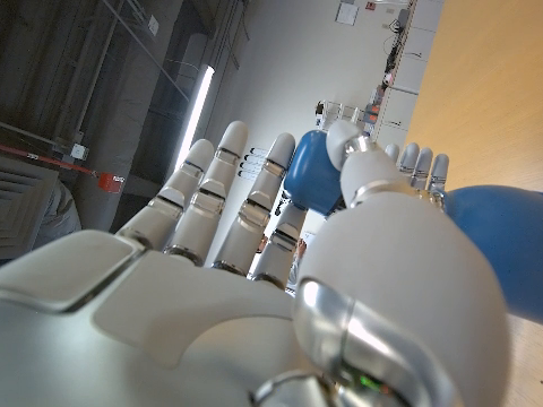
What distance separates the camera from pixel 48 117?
240.4 cm

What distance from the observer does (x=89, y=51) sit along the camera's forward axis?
7.465 feet

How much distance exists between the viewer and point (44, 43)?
7.560 feet

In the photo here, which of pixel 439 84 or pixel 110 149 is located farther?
pixel 110 149

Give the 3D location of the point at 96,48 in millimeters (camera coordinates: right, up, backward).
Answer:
(-1598, 1309, -2277)

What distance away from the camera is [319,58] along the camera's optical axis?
358.9cm

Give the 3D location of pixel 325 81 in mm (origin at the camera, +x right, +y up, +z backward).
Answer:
(745, 1569, -3566)

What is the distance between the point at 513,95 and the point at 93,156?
2.764 m

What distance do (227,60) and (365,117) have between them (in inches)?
83.93

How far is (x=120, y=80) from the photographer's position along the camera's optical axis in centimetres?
225.7

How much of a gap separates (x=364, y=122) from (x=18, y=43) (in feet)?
11.832

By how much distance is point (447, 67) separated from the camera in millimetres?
752

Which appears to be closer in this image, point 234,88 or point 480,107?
point 480,107

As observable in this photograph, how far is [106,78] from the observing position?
230.0 cm

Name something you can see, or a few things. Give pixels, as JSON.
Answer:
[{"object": "blue cap", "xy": [312, 170]}]

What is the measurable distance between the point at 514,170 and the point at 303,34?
3900mm

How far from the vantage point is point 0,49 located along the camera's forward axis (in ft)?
6.721

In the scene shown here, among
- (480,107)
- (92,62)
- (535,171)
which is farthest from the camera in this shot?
(92,62)
